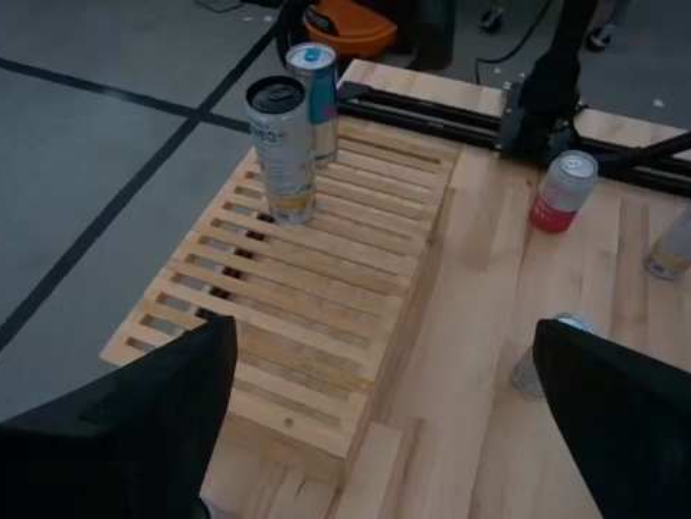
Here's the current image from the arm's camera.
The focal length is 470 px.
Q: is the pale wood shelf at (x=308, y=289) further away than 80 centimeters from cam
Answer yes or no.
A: No
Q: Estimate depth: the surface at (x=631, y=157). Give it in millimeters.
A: Estimated at 768 millimeters.
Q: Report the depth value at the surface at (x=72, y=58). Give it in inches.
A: Approximately 96.8 inches.
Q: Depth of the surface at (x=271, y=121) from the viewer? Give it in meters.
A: 0.434 meters from the camera.
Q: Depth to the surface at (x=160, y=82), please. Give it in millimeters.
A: That's 2333 millimeters.
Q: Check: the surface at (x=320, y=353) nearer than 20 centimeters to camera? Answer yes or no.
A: No
